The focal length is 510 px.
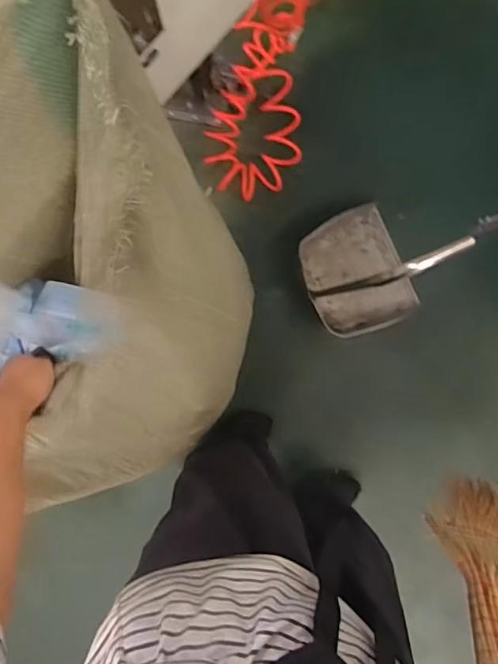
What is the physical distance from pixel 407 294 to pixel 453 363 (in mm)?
220

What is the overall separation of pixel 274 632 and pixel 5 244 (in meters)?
0.435

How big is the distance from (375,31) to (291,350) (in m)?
0.971

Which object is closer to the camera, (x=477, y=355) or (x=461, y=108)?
(x=477, y=355)

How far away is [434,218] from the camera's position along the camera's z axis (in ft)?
5.536

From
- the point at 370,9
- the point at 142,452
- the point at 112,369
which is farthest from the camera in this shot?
the point at 370,9

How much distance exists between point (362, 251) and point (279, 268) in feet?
0.730

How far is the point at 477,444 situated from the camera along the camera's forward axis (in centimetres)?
132.6

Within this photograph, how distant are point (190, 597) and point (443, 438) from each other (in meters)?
1.035

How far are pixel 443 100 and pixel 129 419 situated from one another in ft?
4.503

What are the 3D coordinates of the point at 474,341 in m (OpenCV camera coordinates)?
(0.584, 0.024, 1.338)

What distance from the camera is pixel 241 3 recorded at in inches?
27.83

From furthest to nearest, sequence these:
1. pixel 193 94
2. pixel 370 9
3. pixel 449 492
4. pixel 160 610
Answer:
pixel 370 9 → pixel 193 94 → pixel 449 492 → pixel 160 610

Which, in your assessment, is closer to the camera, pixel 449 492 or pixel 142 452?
pixel 142 452

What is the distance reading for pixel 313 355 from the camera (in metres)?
1.300

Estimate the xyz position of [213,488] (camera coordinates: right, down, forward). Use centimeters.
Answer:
(-4.7, 20.7, 66.7)

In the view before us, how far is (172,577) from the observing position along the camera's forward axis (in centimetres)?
46.2

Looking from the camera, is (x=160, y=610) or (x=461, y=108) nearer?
(x=160, y=610)

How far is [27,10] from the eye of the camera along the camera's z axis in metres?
0.391

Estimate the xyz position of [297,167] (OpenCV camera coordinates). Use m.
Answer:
(0.120, -0.410, 1.271)

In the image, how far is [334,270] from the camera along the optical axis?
4.258 feet

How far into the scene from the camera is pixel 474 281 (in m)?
1.308

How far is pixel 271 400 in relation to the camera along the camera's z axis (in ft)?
4.321
